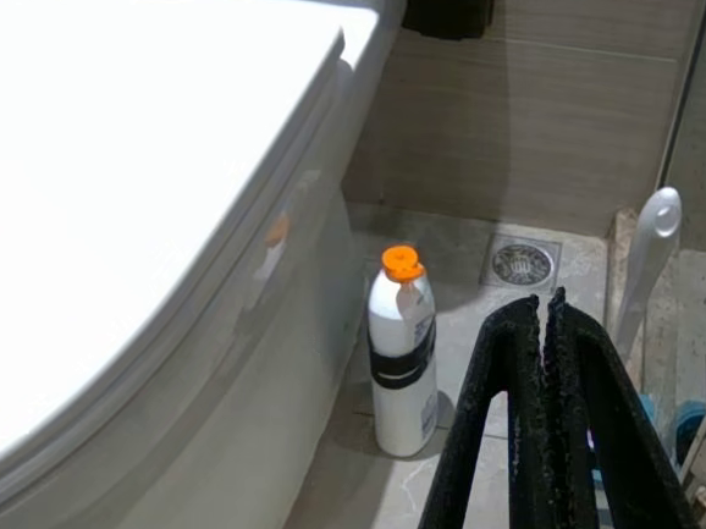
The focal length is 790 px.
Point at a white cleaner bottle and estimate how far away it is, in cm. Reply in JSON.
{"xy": [402, 353], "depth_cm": 69.0}
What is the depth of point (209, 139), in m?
0.452
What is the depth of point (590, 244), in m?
0.994
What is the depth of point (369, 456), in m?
0.810
